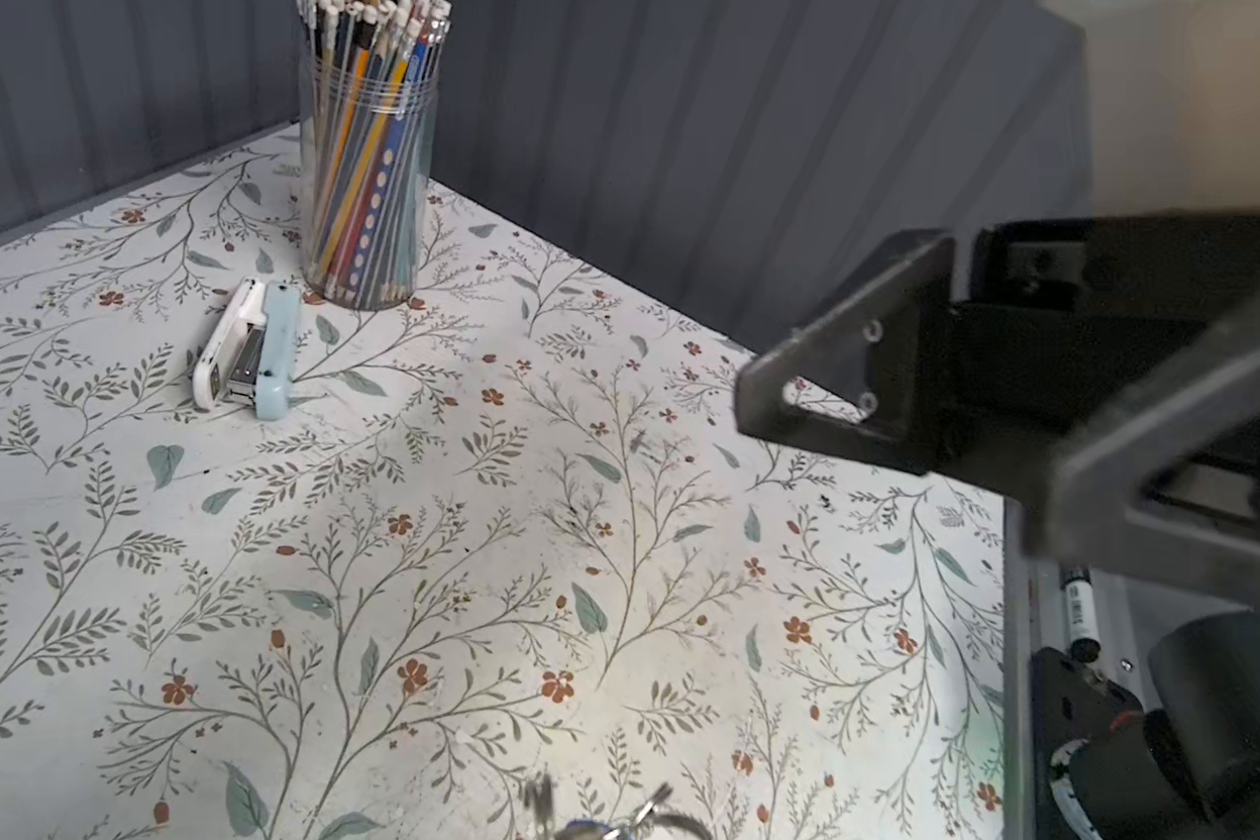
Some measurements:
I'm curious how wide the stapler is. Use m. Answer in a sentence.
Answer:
The width across the stapler works out to 0.051 meters.
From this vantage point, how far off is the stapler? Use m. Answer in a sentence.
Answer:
Seen from the camera, the stapler lies at a depth of 0.409 meters.
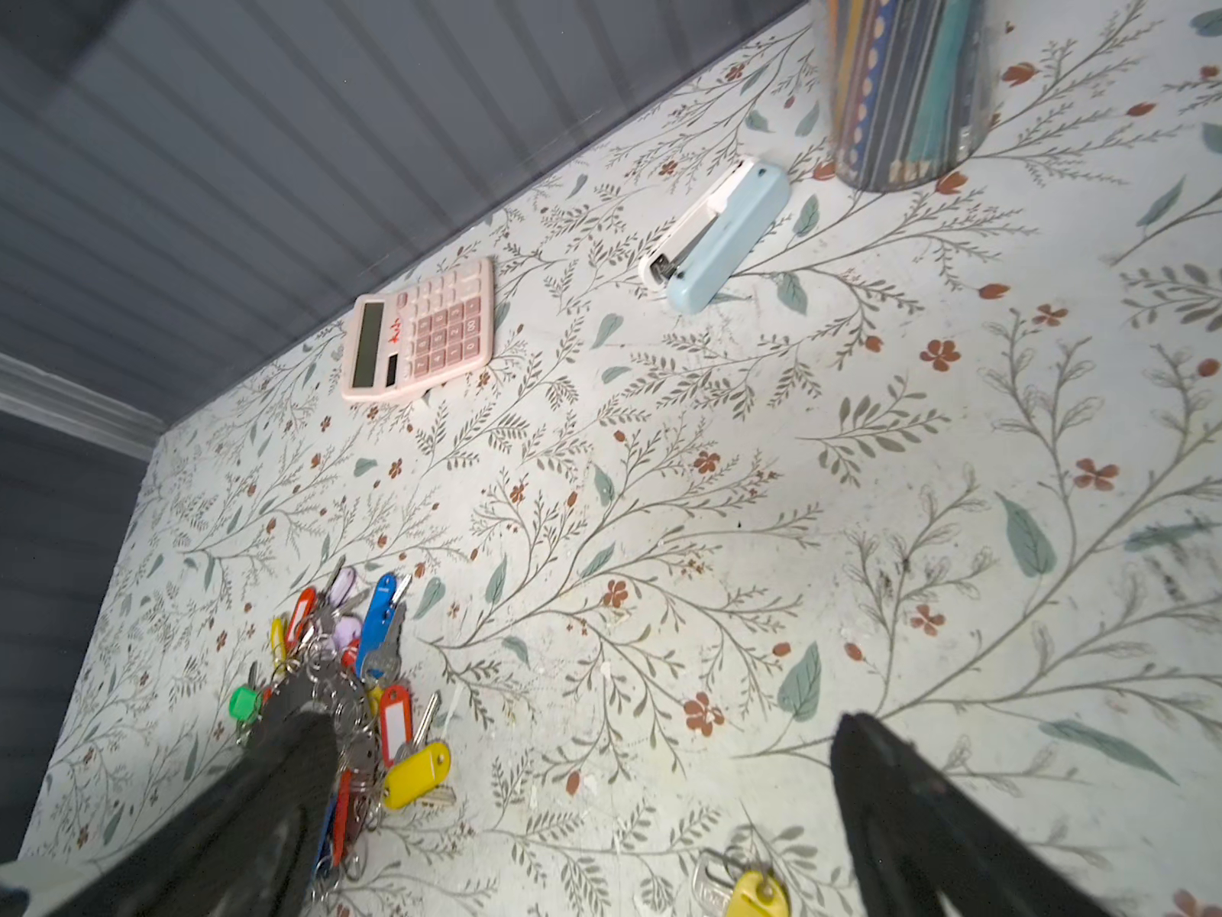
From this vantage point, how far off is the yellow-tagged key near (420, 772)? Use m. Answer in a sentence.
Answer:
Seen from the camera, the yellow-tagged key near (420, 772) lies at a depth of 0.311 meters.
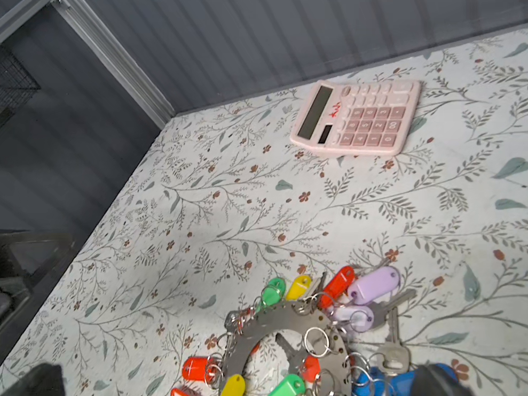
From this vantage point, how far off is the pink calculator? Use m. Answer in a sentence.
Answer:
Seen from the camera, the pink calculator lies at a depth of 0.471 meters.
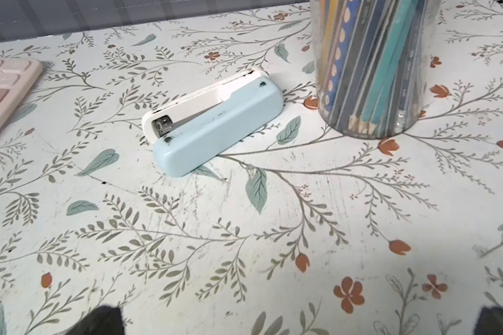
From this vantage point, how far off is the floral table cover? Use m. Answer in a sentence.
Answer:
Seen from the camera, the floral table cover lies at a depth of 0.206 meters.
